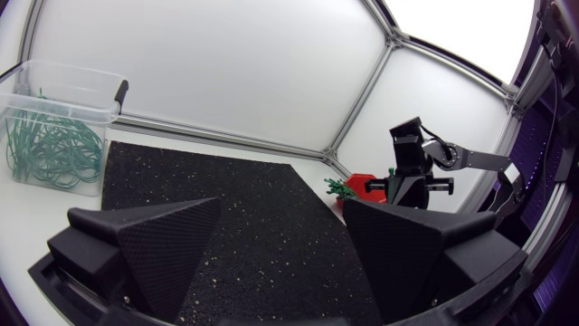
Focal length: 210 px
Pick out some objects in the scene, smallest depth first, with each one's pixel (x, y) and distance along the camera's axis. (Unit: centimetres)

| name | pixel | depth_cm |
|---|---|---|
| black speckled rubber mat | [275, 251] | 36.3 |
| red container | [355, 182] | 71.7 |

